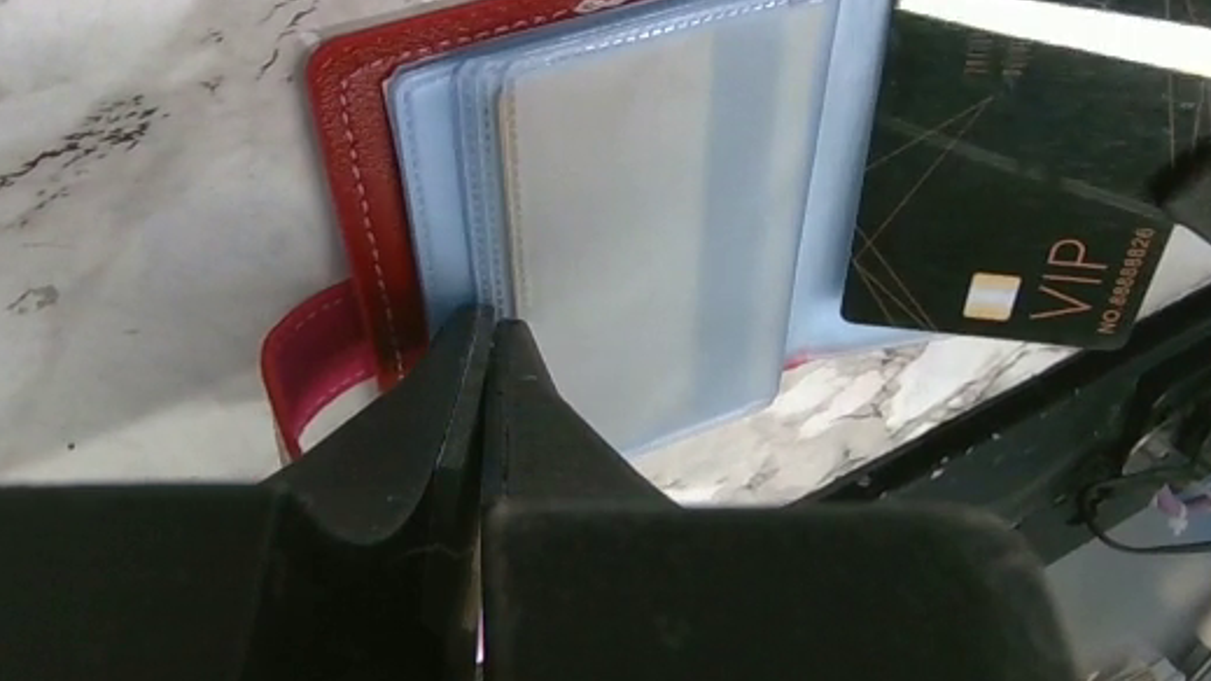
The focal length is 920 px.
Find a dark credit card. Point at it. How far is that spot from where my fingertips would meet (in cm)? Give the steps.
Where the fingertips would meet: at (485, 341), depth ≈ 14.9 cm
Dark credit card: at (1065, 45), depth ≈ 15.0 cm
Ahead = object depth − fingertip depth = 15.0 − 14.9 = 0.1 cm
Right of the fingertips ≈ 9.6 cm
Down from the fingertips ≈ -4.9 cm
Straight-line distance = √(ahead² + right² + down²) = √(0.1² + 9.6² + (-4.9)²) = 10.8 cm
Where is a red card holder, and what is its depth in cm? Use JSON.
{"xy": [360, 330], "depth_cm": 14.7}
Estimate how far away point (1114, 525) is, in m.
0.40
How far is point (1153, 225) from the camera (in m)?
0.16
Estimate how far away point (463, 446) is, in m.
0.09
